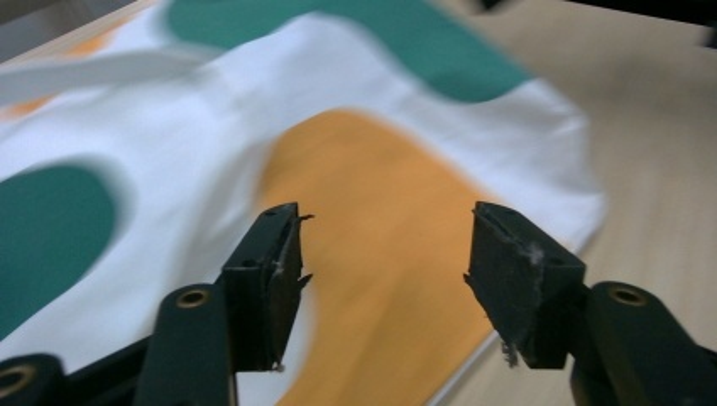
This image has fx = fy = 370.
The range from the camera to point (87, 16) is one hundred thirty-one centimetres.
